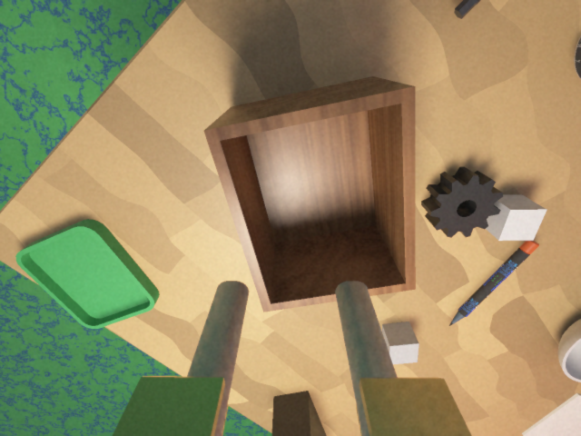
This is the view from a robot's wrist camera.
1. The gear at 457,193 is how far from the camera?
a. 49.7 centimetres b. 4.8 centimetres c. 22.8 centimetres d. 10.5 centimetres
c
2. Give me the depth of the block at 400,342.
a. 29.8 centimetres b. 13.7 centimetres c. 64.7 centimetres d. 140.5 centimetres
a
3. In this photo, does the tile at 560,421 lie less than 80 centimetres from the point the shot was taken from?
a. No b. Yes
b
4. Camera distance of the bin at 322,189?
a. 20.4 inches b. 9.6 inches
b
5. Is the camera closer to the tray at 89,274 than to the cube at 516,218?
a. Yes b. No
b
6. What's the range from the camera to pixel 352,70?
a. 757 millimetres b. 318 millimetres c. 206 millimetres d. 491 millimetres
c
